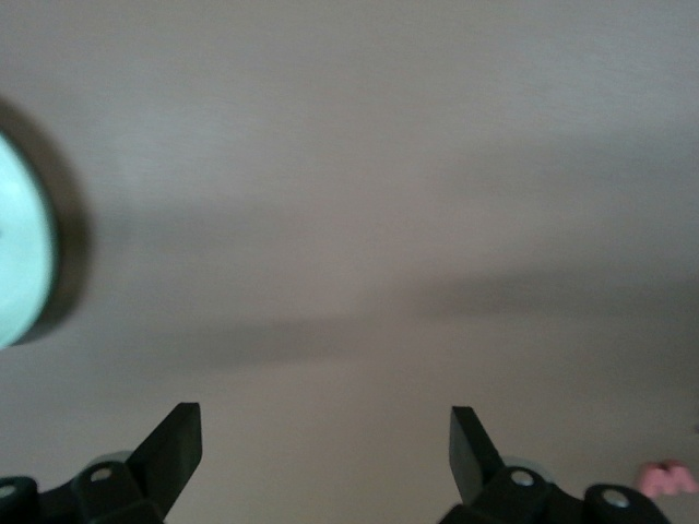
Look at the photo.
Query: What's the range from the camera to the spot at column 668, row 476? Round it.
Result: 0.31 metres
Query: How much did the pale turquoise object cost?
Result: The photo can't show that.
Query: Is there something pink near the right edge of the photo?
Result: Yes, at the lower right.
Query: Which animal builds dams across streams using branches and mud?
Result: Beavers build dams out of branches and mud.
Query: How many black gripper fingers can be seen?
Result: There are two black gripper fingers.
